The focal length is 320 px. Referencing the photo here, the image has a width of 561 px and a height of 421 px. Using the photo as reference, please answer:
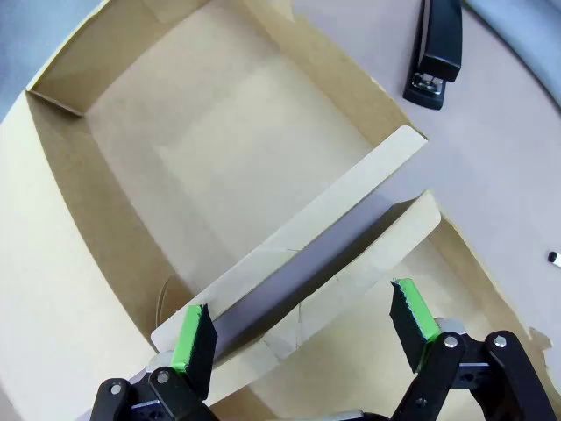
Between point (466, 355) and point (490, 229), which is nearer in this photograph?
point (466, 355)

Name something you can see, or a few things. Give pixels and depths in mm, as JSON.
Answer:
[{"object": "box", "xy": [351, 368], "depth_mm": 228}]

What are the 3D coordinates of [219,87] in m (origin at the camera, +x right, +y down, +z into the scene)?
(-0.052, -0.109, 0.254)

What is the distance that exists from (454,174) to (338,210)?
142 mm

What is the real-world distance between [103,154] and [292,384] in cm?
26.4

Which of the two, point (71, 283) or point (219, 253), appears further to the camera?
point (219, 253)

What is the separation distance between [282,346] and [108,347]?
111 mm

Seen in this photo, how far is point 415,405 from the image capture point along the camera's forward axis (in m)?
0.065

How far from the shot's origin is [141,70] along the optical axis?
0.871 feet

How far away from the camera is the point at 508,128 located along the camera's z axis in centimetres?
22.1

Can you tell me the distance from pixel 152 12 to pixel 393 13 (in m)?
0.220

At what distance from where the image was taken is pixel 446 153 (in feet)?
0.749

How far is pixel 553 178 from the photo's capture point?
0.213 metres

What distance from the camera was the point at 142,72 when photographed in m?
0.265

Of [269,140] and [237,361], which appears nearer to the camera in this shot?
[237,361]

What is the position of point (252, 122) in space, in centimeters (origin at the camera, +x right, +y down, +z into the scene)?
(-2.3, -7.5, 24.8)

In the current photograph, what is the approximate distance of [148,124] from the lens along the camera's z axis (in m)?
0.261

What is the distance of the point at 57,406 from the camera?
163 mm
